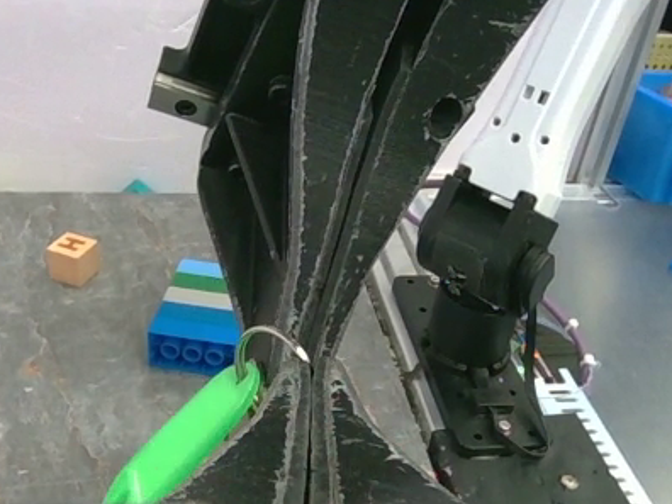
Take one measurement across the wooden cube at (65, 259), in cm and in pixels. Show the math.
Physical size: about 4.2 cm
Endpoints: (46, 259), (100, 259)
Size in the image = 100 - 46 = 54 px
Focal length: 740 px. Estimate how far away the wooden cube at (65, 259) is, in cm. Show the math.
Depth = focal length * physical size / size in the image = 740 * 4.2 / 54 = 57.6 cm
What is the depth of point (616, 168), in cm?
84.6
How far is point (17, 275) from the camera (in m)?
0.601
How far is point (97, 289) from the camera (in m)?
0.597
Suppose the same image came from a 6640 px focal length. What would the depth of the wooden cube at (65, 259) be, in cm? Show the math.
Depth = focal length * physical size / size in the image = 6640 * 4.2 / 54 = 516.4 cm
